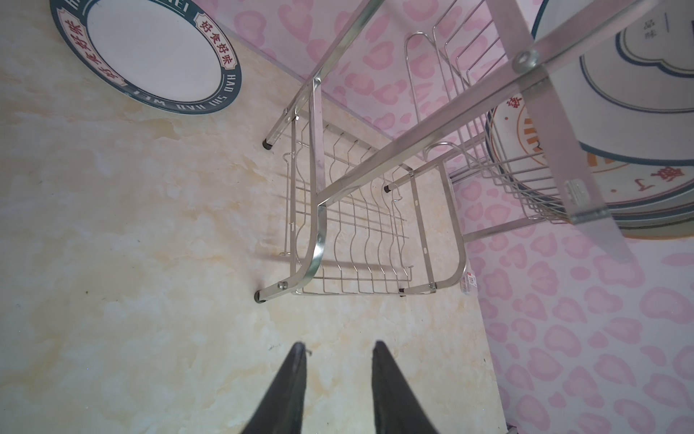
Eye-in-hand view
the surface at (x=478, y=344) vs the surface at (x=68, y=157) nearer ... the surface at (x=68, y=157)
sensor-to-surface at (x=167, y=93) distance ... 32.2 centimeters
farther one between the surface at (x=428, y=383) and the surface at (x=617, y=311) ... the surface at (x=617, y=311)
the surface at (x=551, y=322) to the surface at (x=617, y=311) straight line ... 13.1 centimeters
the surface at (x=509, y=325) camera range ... 72.5 centimeters
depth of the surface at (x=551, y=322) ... 65.6 centimeters
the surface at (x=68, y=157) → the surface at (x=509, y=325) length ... 99.0 centimeters
